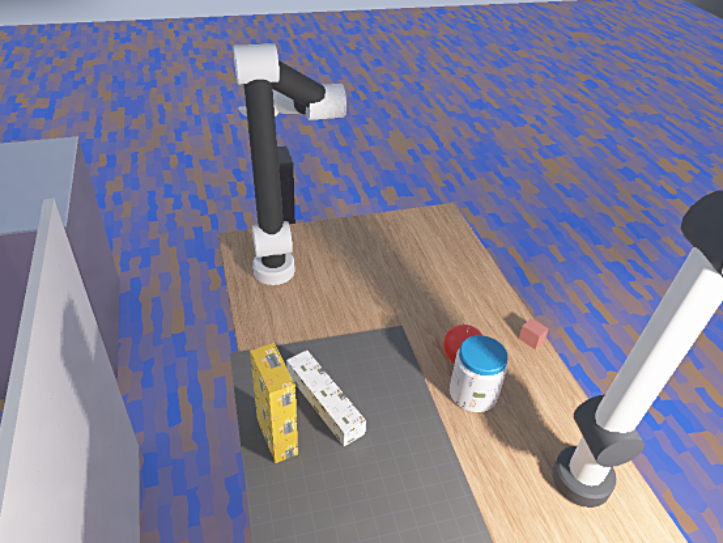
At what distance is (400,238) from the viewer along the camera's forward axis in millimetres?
1451

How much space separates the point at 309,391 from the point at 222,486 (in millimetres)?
910

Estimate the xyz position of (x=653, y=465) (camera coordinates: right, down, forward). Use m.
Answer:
(0.923, 0.612, 1.914)

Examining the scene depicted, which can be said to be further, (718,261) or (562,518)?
(562,518)

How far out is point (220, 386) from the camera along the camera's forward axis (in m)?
2.069

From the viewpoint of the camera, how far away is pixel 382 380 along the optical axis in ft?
3.683

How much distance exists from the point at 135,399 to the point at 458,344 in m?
1.323

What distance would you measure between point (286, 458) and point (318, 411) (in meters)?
0.101

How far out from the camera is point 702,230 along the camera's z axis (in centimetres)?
65.6

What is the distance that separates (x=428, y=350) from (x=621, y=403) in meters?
0.428

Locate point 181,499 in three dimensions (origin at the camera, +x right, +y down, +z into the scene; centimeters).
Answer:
(-52.2, 65.8, 176.2)

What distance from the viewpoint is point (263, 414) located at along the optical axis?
3.163ft

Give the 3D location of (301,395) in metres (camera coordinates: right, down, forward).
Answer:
(-0.108, 0.223, 1.088)

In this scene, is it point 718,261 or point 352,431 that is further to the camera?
point 352,431

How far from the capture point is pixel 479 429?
1054 millimetres

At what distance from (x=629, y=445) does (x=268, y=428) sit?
534 mm

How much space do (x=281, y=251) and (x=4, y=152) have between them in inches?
47.54

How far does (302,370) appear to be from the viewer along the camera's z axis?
1.080 metres

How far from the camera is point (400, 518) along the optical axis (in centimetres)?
92.4

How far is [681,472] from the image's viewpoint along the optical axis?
189.7 centimetres
